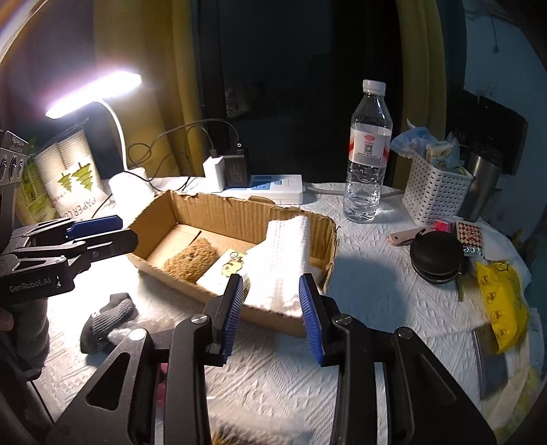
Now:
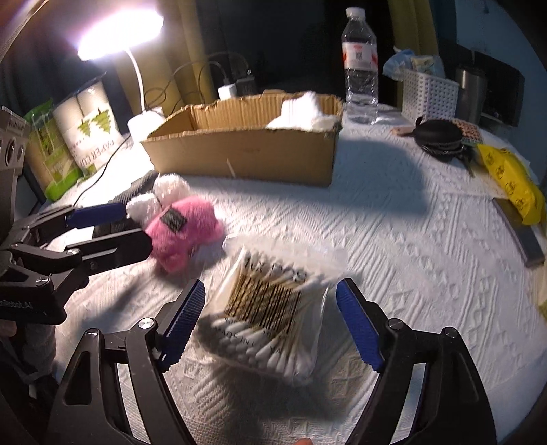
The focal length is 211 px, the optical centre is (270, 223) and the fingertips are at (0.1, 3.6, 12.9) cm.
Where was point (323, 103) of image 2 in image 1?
[316, 224]
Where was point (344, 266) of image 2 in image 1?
[301, 424]
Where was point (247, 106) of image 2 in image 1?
[231, 208]
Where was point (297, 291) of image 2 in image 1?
out of view
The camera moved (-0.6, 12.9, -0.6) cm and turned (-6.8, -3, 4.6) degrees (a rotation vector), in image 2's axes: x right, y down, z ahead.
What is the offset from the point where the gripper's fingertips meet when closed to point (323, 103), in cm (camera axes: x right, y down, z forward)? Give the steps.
Match in image 1: (316, 224)
Lens distortion: too large to triangulate
Depth by eye ≈ 24.6 cm
Right of the camera ≈ 7.3 cm
Down from the camera ≈ -16.3 cm
Offset = (right, down, depth) − fingertips = (7.3, -16.3, 24.6) − (0.1, 3.6, 12.9) = (7.2, -19.9, 11.7) cm
Between the fingers? no
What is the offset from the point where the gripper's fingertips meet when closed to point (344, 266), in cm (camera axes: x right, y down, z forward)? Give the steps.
Match in image 1: (301, 424)
Lens distortion: too large to triangulate
Depth by eye ≈ 14.5 cm
Right of the camera ≈ 5.4 cm
Down from the camera ≈ 3.2 cm
Offset = (right, down, depth) − fingertips = (5.4, 3.2, 14.5) − (0.1, 3.6, 12.9) = (5.3, -0.4, 1.6) cm
Between the fingers? no
